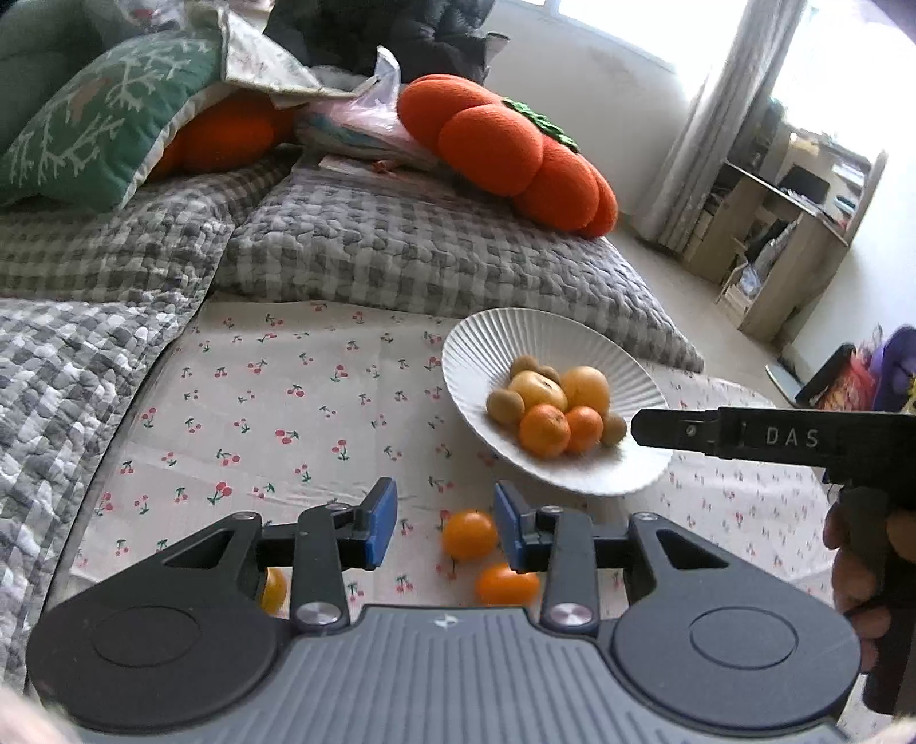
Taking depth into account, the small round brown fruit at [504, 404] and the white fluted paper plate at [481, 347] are 8.1 centimetres apart.
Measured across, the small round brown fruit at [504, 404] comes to 2.9 centimetres.
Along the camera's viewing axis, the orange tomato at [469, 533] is 25.0 centimetres out.
